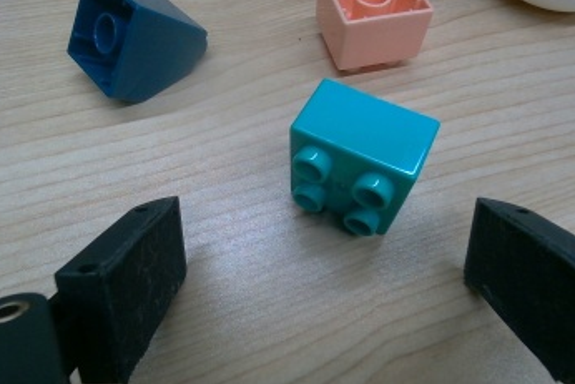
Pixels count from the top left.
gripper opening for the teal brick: 0.031 m
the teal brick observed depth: 0.083 m
